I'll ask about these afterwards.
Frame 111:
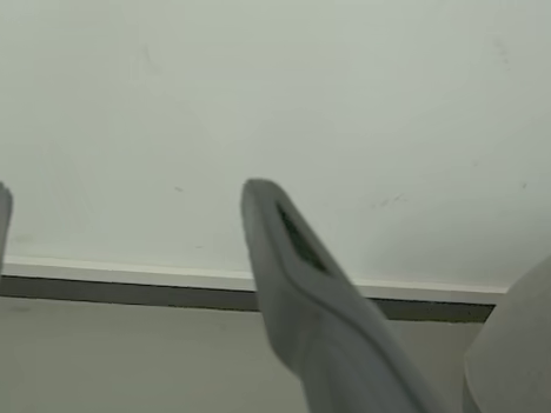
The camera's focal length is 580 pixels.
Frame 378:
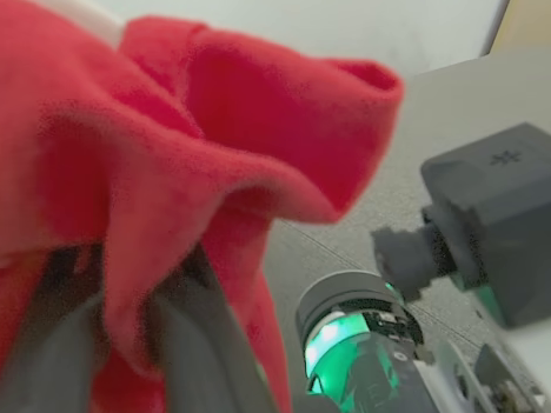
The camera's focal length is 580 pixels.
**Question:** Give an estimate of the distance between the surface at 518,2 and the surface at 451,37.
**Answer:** about 173 millimeters

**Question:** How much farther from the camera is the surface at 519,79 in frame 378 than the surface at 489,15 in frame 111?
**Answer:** 339 millimeters

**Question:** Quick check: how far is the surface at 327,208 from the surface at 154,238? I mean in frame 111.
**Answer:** about 241 millimeters

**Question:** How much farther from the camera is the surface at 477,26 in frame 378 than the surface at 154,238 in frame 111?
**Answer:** 954 millimeters

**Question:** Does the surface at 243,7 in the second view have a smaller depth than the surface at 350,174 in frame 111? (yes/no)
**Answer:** no

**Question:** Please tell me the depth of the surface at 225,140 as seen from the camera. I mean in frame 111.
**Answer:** about 729 millimeters

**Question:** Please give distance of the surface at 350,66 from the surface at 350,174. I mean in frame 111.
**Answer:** about 157 millimeters

